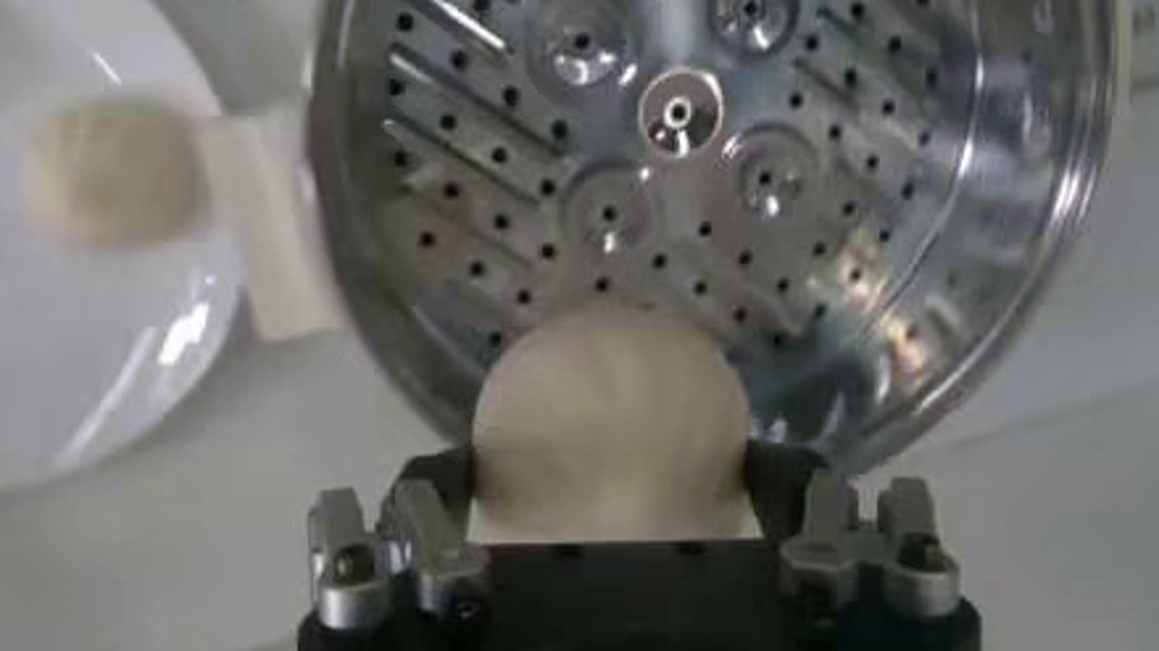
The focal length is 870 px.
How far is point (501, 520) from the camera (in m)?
0.224
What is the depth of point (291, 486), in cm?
54.6
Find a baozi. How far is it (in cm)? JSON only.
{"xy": [609, 420], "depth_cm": 22.2}
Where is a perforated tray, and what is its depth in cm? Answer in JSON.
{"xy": [704, 96], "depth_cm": 36.6}
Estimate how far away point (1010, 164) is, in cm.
36.1
